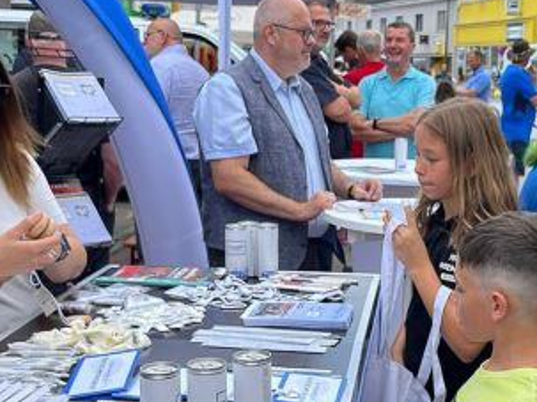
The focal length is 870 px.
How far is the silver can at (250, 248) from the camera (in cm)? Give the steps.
Endpoints: (248, 221), (255, 276)
Real size ≈ 18.7 cm
Size in the image = sqrt((255 - 248)^2 + (276 - 221)^2) = 55 px
Depth = focal length * real size / size in the image = 870 * 18.7 / 55 = 295.8 cm
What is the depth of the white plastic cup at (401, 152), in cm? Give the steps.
Endpoints: (401, 137), (400, 171)
Real size ≈ 19.9 cm
Size in the image = sqrt((401 - 400)^2 + (171 - 137)^2) = 34 px
Depth = focal length * real size / size in the image = 870 * 19.9 / 34 = 509.2 cm
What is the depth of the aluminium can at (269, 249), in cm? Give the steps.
Endpoints: (267, 222), (267, 274)
Real size ≈ 17.4 cm
Size in the image = 274 - 222 = 52 px
Depth = focal length * real size / size in the image = 870 * 17.4 / 52 = 291.1 cm
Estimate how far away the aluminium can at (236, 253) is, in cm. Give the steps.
Endpoints: (238, 222), (238, 276)
Real size ≈ 18.3 cm
Size in the image = 276 - 222 = 54 px
Depth = focal length * real size / size in the image = 870 * 18.3 / 54 = 294.8 cm
